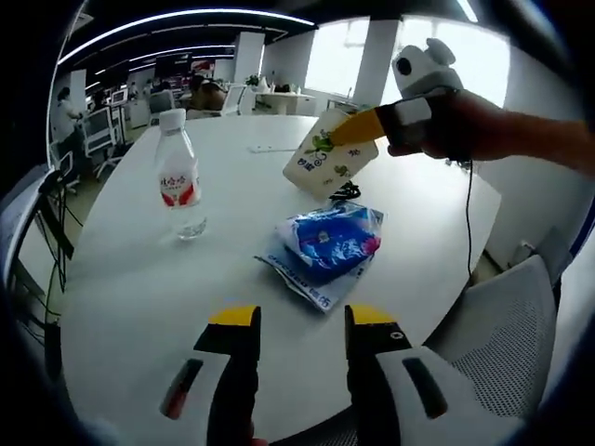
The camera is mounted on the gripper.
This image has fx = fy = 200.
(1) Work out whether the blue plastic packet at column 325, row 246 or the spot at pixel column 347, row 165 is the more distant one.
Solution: blue plastic packet at column 325, row 246
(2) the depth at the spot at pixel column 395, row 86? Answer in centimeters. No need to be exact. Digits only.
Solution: 222
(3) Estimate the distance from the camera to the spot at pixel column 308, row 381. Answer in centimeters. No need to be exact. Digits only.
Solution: 14
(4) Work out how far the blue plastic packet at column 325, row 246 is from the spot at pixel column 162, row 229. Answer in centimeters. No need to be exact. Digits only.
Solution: 25
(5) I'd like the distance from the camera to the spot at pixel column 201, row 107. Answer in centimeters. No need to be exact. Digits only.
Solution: 194
